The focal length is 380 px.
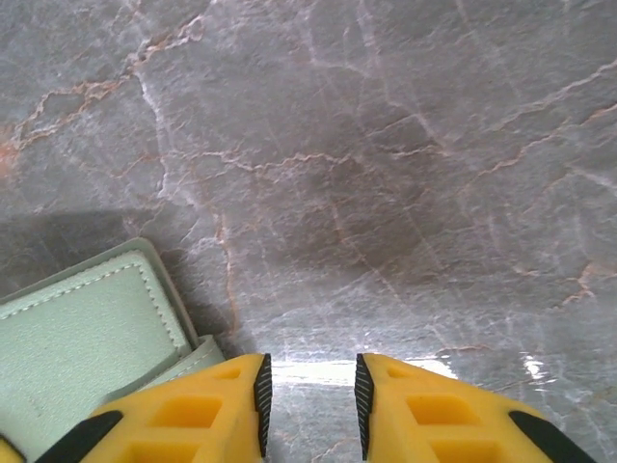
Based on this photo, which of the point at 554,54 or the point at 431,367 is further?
the point at 431,367

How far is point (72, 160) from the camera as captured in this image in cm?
12.8

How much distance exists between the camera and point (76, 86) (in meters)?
0.122

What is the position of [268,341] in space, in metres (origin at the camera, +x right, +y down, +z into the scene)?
(-0.015, 0.039, 0.128)

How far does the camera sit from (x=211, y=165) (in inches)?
4.69

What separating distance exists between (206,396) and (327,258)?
5.9 cm

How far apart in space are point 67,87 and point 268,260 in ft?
0.287

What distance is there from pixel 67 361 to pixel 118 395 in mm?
18

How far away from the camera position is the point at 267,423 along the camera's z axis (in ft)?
0.291

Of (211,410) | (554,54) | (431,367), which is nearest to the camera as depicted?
(211,410)

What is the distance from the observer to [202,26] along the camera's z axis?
4.36 inches

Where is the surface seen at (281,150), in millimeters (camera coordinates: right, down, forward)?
(-10, -23, 114)

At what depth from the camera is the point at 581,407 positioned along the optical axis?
11.4cm

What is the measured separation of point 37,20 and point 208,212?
0.269ft

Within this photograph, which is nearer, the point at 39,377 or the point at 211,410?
the point at 211,410

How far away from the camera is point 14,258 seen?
0.462ft

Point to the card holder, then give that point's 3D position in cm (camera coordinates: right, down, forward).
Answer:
(82,338), at (-6.8, 3.3, 11.1)

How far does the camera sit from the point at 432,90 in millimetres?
103
